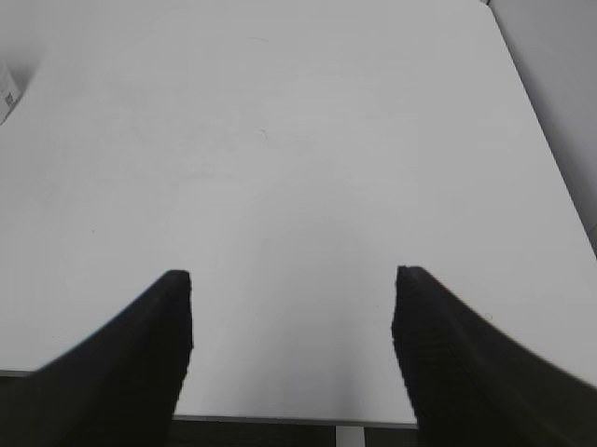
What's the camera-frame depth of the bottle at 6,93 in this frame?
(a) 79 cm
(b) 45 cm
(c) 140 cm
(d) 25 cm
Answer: b
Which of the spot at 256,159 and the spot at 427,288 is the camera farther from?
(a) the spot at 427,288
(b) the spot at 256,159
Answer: b
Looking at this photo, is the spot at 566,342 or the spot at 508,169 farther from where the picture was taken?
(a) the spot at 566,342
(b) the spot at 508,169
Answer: b
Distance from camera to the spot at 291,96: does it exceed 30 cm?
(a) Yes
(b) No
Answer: a
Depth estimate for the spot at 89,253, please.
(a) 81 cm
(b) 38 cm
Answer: b
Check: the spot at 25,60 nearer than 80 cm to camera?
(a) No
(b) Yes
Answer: b
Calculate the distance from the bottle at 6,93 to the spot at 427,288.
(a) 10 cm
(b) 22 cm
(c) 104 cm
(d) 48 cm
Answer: d
